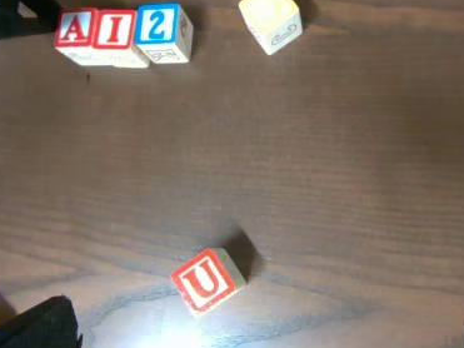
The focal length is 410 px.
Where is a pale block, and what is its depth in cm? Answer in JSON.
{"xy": [164, 31], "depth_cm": 26.9}
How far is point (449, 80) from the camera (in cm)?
26.4
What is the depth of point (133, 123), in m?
0.30
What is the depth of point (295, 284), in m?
0.26
